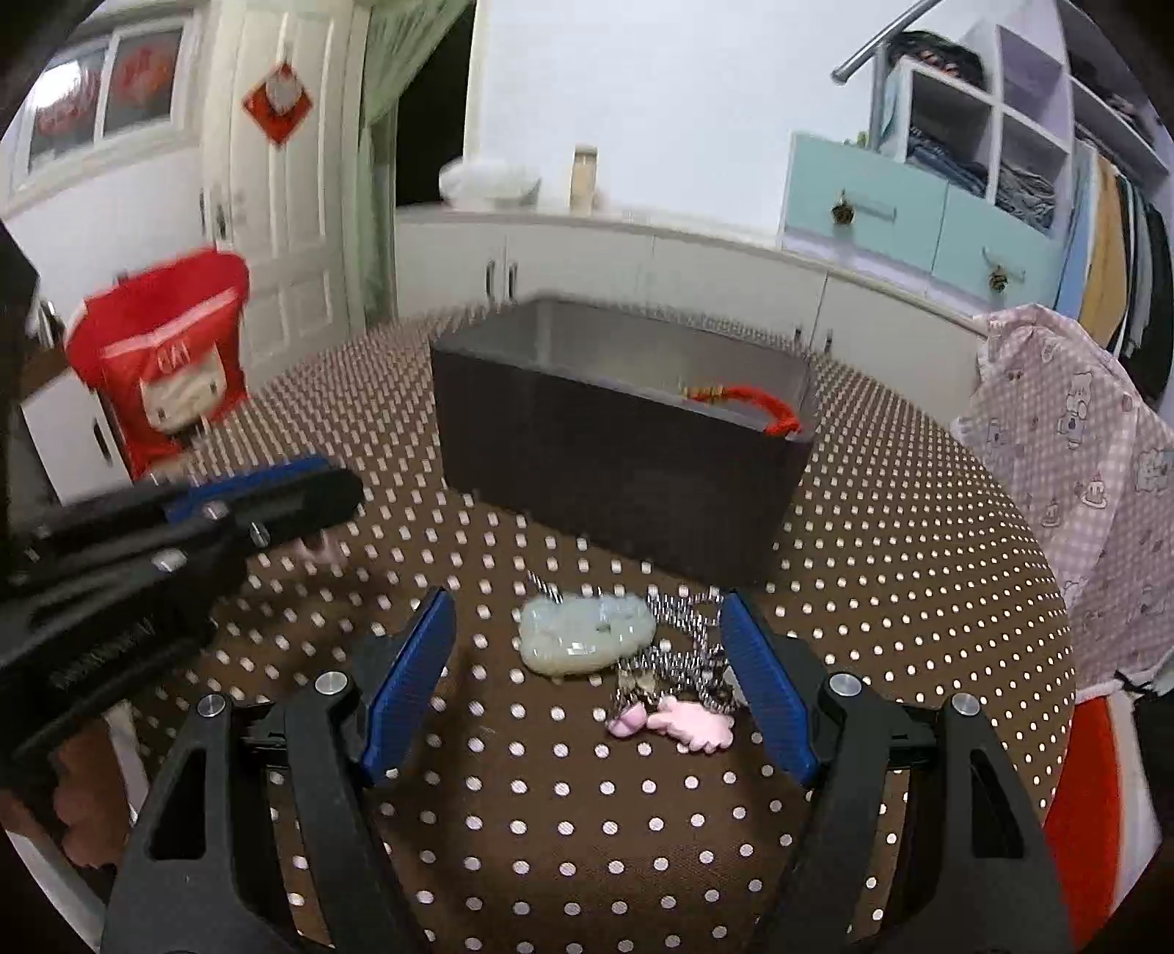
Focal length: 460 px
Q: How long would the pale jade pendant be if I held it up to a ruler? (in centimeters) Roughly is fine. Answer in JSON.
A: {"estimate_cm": 4}
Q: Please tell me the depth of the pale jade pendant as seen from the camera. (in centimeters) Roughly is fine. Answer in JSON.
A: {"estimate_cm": 13}
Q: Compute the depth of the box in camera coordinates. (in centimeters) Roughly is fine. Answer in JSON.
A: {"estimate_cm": 15}
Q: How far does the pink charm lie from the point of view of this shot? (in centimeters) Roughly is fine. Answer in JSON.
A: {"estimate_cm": 11}
